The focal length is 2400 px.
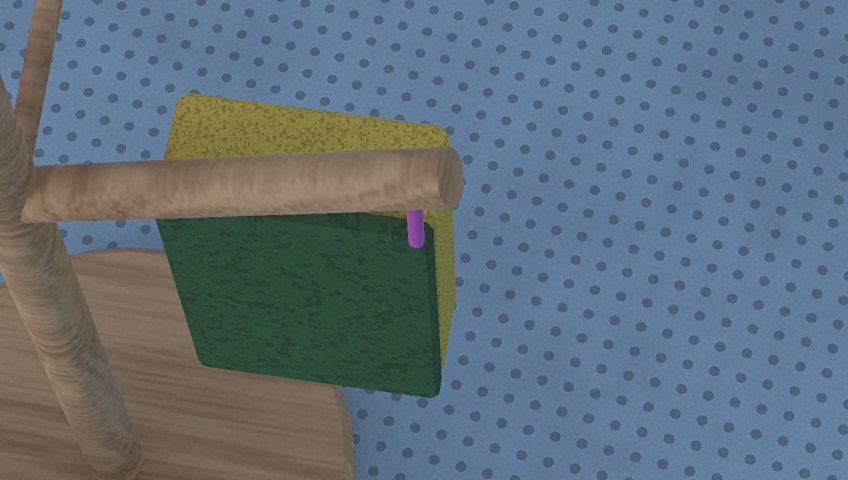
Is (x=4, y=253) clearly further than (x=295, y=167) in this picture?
Yes

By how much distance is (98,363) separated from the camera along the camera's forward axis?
635 millimetres

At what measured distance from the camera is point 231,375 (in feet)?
2.385

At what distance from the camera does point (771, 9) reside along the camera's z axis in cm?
79.2

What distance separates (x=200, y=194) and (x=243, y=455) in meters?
0.210

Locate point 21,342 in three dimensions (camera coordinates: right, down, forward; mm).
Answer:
(-123, 31, 733)

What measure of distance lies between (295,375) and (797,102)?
0.235 metres

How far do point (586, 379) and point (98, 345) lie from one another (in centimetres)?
17.4

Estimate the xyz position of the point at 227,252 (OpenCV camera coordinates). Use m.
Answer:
(-0.045, 0.003, 0.553)

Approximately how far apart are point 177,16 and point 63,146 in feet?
0.194

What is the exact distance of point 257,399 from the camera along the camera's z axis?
2.374ft

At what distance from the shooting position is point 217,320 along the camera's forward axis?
0.593 metres

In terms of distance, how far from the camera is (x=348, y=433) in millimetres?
720

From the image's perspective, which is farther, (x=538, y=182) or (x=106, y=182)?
(x=538, y=182)

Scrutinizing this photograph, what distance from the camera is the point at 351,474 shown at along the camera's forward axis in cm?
71.6

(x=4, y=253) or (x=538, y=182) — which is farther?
(x=538, y=182)

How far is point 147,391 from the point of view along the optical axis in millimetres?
725
